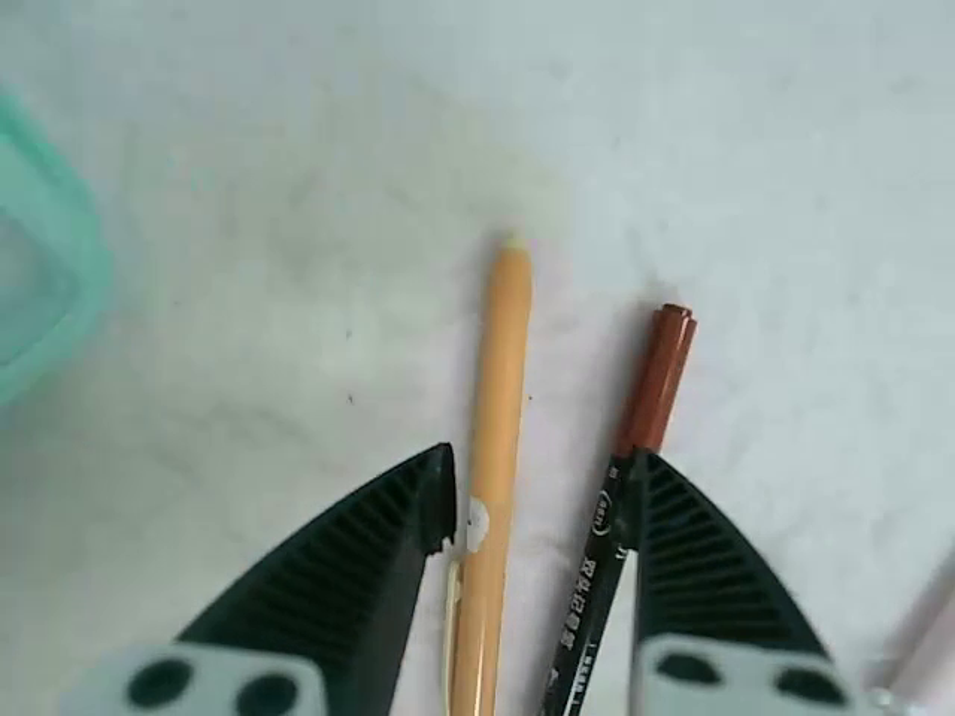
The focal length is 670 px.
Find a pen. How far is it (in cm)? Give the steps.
Location: (491, 433)
Opposite edges: (471, 478), (512, 482)
Size in pixels = sqrt((512 - 471)^2 + (482 - 478)^2) = 41 px
Physical size ≈ 1.1 cm
Distance from the camera = focal length * physical size / size in pixels = 670 * 1.1 / 41 = 18.0 cm
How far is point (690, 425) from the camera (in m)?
0.18
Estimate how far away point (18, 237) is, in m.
0.16
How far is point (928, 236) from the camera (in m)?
0.18
